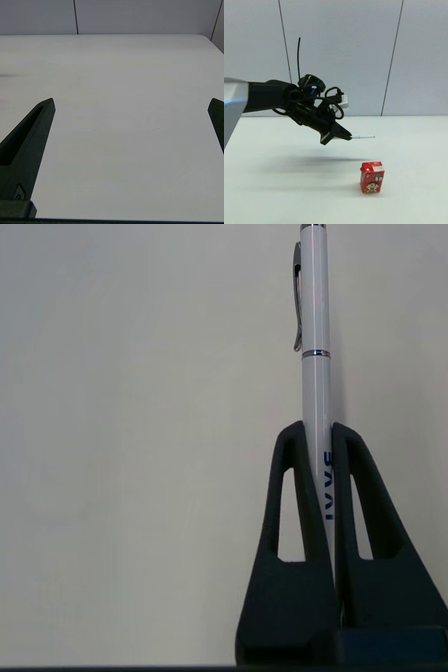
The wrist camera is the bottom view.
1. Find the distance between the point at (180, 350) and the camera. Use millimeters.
252 mm
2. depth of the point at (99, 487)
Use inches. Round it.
10 in
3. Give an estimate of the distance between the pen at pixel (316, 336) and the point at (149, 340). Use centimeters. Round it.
17 cm
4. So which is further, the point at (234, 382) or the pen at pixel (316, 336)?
the point at (234, 382)
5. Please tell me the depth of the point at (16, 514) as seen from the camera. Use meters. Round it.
0.25 m
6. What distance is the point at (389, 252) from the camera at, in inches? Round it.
9 in
